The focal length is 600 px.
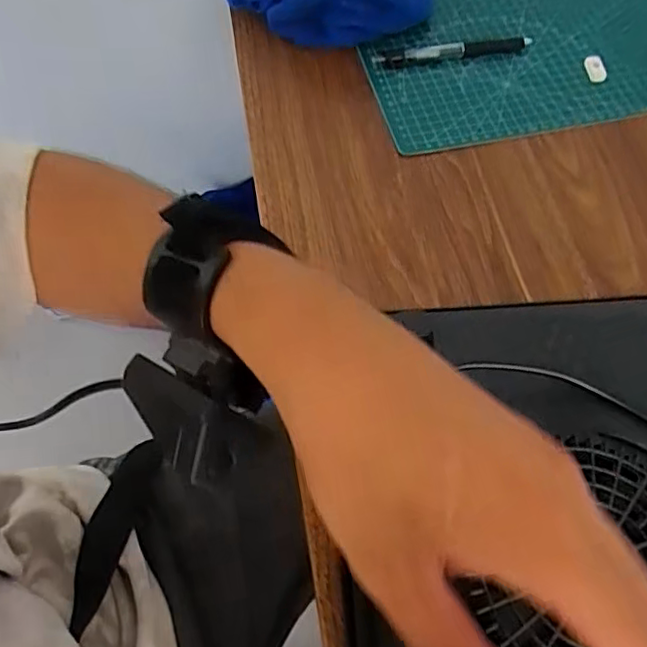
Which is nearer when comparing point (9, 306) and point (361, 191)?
point (9, 306)

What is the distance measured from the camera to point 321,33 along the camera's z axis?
0.530 meters

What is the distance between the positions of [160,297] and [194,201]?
1.43 inches

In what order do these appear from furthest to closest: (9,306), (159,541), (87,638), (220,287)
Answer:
(159,541)
(87,638)
(9,306)
(220,287)

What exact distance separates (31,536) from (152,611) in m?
0.104

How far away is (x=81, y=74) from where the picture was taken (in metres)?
0.888

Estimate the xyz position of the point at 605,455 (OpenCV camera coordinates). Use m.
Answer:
(0.145, 0.068, 0.314)

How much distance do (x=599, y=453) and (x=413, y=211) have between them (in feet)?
0.710

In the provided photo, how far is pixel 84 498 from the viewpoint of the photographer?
1.524 ft

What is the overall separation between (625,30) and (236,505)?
21.56 inches

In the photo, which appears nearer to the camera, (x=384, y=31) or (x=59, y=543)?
(x=59, y=543)

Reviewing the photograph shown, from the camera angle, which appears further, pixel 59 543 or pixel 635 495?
pixel 59 543

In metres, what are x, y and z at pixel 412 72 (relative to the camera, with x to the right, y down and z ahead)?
(0.077, -0.219, 0.518)

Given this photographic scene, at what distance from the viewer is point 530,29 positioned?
54.6 centimetres

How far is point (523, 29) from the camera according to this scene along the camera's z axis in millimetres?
541

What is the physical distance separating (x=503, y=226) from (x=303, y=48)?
0.253 metres

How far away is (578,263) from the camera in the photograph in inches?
16.90

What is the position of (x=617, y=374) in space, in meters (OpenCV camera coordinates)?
(0.162, 0.028, 0.336)

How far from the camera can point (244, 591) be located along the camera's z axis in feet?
1.642

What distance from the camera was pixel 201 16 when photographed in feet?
2.491

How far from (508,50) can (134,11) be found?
48.8 cm

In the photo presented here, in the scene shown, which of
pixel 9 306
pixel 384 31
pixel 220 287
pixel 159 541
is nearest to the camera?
pixel 220 287

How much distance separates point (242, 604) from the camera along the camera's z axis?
500 mm
